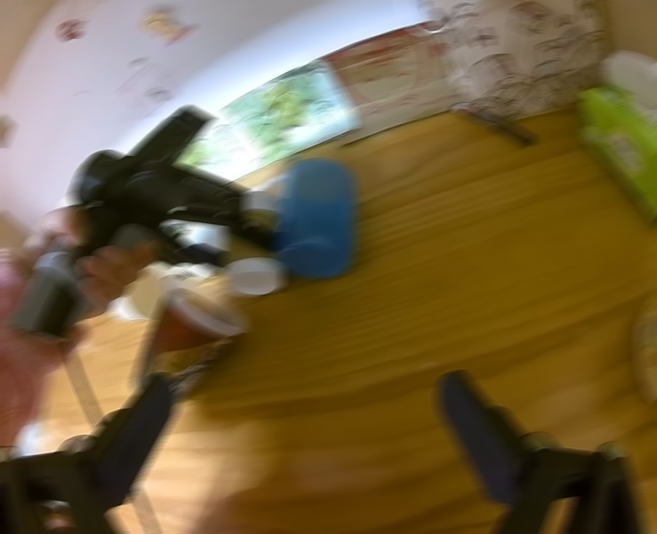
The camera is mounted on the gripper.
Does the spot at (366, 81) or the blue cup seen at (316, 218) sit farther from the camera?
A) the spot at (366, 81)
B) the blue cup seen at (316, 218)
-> A)
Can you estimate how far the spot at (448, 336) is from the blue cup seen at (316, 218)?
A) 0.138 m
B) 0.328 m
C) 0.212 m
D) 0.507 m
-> A)
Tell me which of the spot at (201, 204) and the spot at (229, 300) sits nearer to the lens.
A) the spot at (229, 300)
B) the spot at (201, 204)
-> B)
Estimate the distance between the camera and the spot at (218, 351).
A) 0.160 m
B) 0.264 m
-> B)
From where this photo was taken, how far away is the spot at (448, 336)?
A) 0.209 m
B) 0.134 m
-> A)
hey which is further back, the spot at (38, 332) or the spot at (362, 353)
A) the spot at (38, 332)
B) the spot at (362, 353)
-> B)
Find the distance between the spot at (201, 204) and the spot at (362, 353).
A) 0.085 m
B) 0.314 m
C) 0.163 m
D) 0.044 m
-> C)
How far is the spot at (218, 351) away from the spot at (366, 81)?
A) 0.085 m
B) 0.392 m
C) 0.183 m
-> B)
